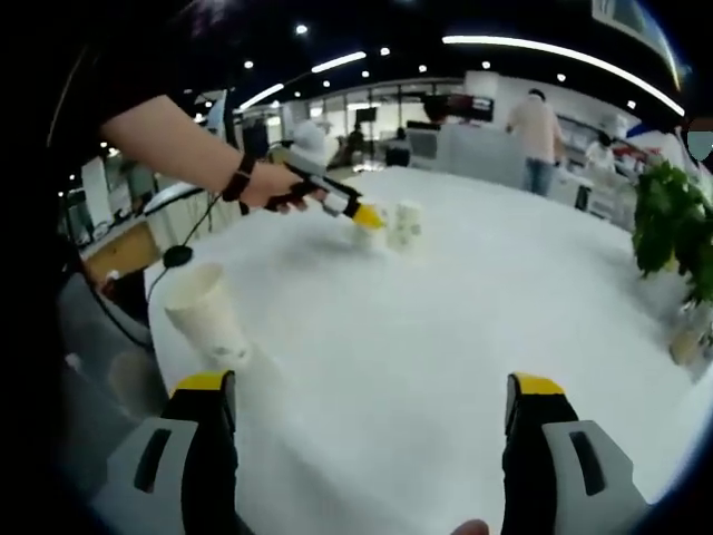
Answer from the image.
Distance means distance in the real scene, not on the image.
| Distance (the spot at (275, 79), the spot at (238, 281)) | 5905 mm |
| the spot at (442, 304) depth from viewpoint | 290 mm |
| the spot at (414, 444) depth | 151 mm |
| camera range to the spot at (275, 79) | 3772 mm |
| camera-to-spot at (255, 288) distance | 334 mm |
| depth at the spot at (496, 410) | 165 mm |
